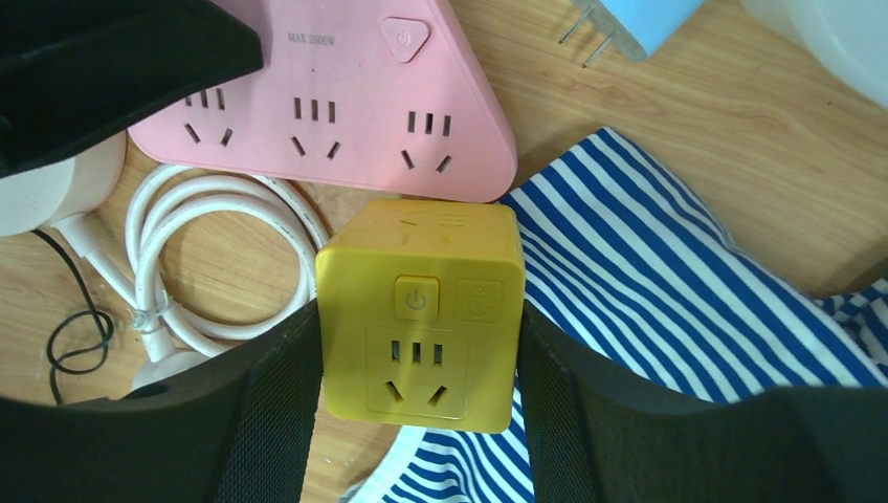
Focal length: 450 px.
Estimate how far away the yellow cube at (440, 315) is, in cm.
12.4
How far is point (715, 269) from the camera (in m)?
0.163
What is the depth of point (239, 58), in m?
0.146
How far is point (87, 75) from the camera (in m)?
0.114
